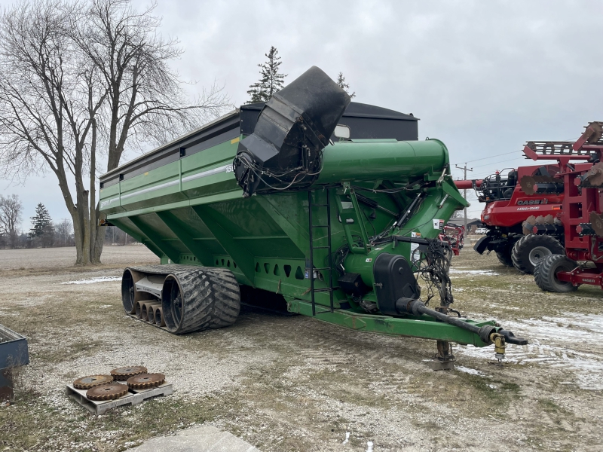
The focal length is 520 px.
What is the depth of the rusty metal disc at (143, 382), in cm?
411.3
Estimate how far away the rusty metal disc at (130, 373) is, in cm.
448.4
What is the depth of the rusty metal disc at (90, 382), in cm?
416.0
